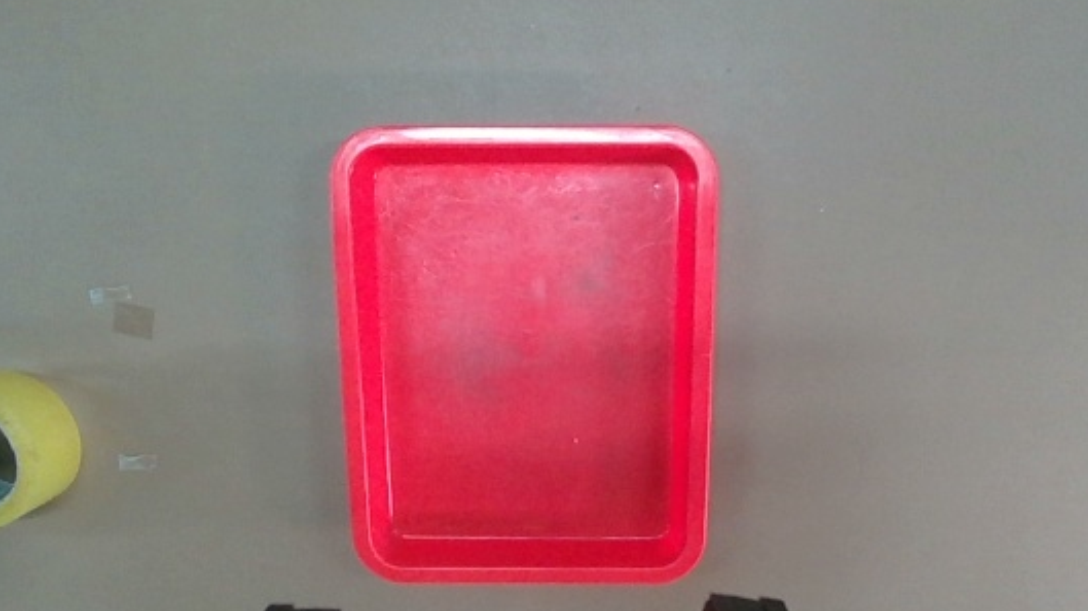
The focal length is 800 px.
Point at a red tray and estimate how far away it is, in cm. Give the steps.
Pixel: (523, 270)
Edge pixels: (524, 128), (524, 581)
Span in pixels = 581 - 128 = 453 px
True span ≈ 33.1 cm
Depth = focal length * true span / span in pixels = 800 * 33.1 / 453 = 58.5 cm
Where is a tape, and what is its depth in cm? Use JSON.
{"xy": [17, 404], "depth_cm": 57.2}
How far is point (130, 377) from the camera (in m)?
0.604
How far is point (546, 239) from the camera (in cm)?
57.7
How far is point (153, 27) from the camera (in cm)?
55.0
